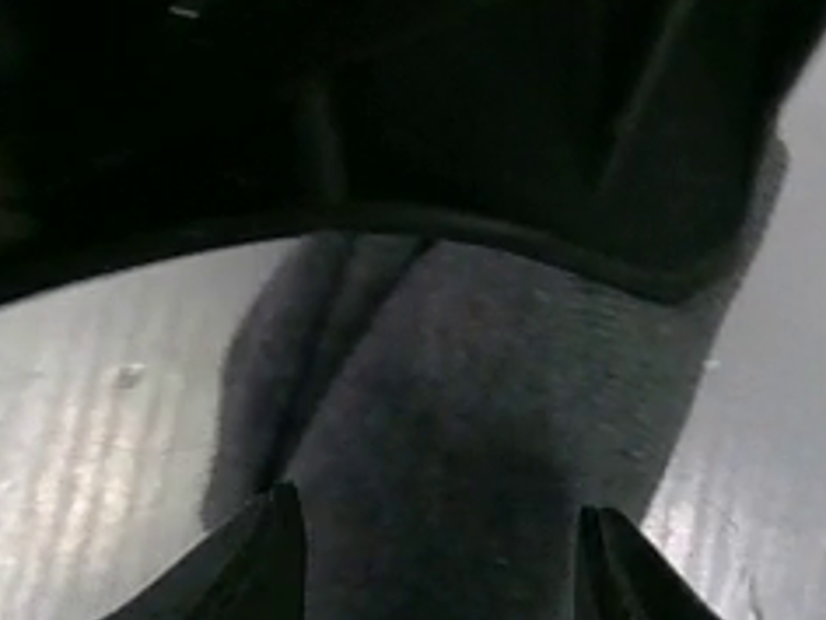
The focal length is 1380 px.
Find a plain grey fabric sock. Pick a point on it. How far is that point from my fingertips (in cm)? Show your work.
Where the fingertips would meet: pixel (437, 533), depth ≈ 14.9 cm
Plain grey fabric sock: pixel (453, 397), depth ≈ 17.2 cm
Forward = object depth − fingertip depth = 17.2 − 14.9 = 2.3 cm
Right of the fingertips ≈ 0.1 cm
Down from the fingertips ≈ -1.4 cm
Distance = √(forward² + right² + down²) = √(2.3² + 0.1² + (-1.4)²) = 2.7 cm
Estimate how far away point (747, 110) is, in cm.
15.7
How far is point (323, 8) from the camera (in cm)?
8.9
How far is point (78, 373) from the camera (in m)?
0.197
